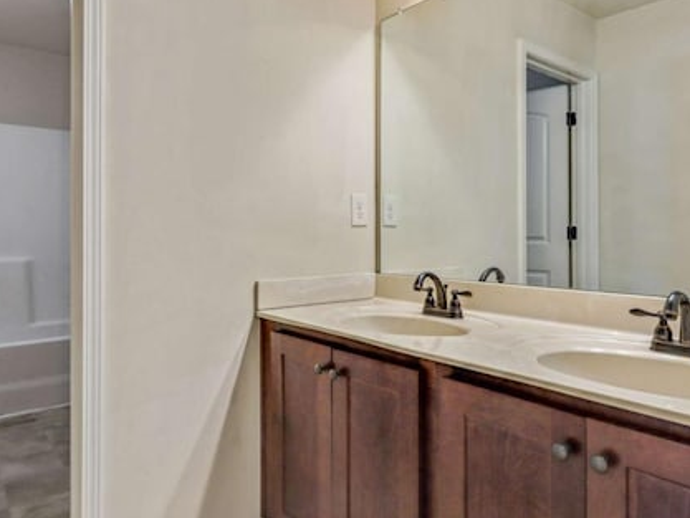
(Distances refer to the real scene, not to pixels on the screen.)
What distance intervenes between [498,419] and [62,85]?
378cm

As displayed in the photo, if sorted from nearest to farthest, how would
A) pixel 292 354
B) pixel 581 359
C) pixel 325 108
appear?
pixel 581 359 → pixel 292 354 → pixel 325 108

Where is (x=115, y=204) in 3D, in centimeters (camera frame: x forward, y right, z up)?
(129, -63, 15)

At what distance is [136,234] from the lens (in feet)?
4.37

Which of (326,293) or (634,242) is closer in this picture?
(634,242)

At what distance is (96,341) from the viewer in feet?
4.17

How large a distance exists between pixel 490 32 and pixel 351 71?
0.50m

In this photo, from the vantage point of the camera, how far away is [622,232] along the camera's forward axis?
1.39 metres

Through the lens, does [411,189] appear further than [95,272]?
Yes

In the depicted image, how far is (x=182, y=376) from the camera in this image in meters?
1.44

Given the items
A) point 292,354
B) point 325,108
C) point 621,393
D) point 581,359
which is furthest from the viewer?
point 325,108

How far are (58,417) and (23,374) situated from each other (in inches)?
14.6

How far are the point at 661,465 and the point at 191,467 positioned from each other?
1202 mm

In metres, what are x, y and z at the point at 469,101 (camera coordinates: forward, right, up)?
(1.79, 0.45, 0.58)

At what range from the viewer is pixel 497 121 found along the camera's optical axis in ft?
5.63

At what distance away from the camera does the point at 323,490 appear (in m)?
1.38

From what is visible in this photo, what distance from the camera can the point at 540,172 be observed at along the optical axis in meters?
1.57

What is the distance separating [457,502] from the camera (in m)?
1.05

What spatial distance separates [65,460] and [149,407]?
1.22m

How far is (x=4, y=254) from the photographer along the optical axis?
3279 mm

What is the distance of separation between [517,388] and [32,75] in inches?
150

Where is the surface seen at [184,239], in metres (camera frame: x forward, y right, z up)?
(1.43, -0.48, 0.06)
